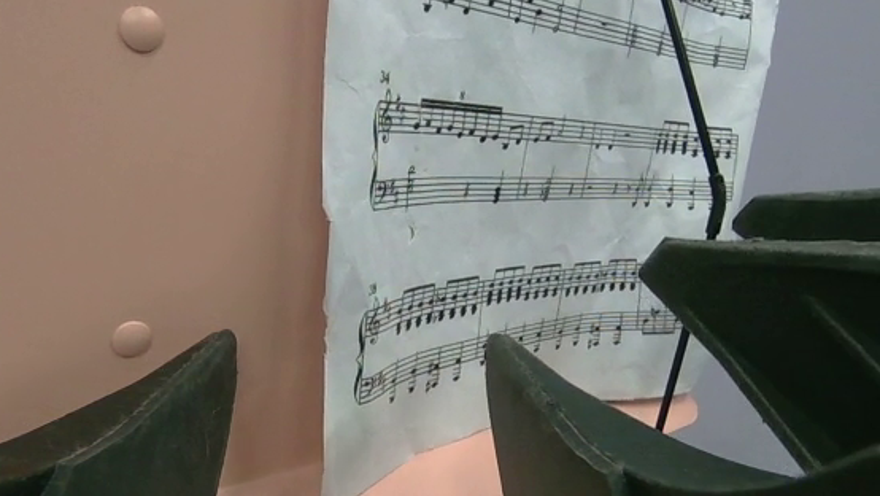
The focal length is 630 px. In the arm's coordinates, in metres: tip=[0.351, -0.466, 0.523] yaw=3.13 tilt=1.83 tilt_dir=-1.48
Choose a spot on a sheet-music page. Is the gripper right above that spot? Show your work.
Sheet-music page: at (512, 150)
Going straight down, the gripper lands at: (341, 387)
Gap right in the image ≈ 0.033 m
Gap up in the image ≈ 0.063 m
Image right, in the arm's axes = (cos(yaw), sin(yaw)) = (cos(3.13), sin(3.13)) = (-1.000, 0.012)
Image up, in the arm's axes = (-sin(yaw), cos(yaw)) = (-0.012, -1.000)
Move = gap right × image right + gap up × image up = 0.033 × (-1.000, 0.012) + 0.063 × (-0.012, -1.000) = (-0.034, -0.063) m
Goal = tip + move = (0.351, -0.466) + (-0.034, -0.063) = (0.317, -0.529) m
Length of the move = √((-0.034)² + (-0.063)²) = 0.072 m
Lined up (within 0.02 m)? 0.072 ≥ 0.02, so no
